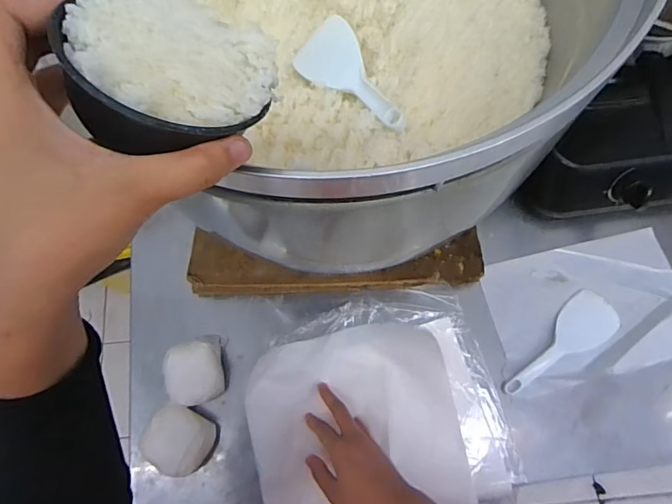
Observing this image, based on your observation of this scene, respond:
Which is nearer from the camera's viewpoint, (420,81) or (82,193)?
(82,193)

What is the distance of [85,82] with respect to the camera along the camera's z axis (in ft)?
0.549

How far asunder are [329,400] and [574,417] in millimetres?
325

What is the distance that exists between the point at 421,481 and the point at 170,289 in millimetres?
424

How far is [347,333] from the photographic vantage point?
608 millimetres

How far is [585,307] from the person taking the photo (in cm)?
61.8

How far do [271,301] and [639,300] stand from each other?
0.520m

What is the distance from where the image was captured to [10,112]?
16.1cm

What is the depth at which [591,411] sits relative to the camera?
57.8 centimetres

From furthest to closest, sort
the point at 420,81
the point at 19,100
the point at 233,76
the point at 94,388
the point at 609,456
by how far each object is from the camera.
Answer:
the point at 609,456
the point at 420,81
the point at 94,388
the point at 233,76
the point at 19,100

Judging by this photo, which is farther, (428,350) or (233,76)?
(428,350)

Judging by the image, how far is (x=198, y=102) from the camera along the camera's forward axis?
19.3cm

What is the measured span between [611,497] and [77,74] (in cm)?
164.8

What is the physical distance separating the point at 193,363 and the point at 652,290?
64.2cm

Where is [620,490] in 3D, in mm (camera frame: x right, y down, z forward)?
(843, 707, 1302)

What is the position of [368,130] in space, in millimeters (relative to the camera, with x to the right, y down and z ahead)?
(28, -105, 381)

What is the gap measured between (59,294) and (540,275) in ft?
2.035

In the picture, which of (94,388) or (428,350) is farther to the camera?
(428,350)

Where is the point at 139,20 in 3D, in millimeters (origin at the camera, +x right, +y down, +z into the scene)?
(-88, -103, 196)

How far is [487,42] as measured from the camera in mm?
411

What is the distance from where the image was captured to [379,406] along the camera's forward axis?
575mm

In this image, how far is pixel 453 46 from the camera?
40.3 centimetres

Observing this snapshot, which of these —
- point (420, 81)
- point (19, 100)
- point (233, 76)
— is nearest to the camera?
point (19, 100)
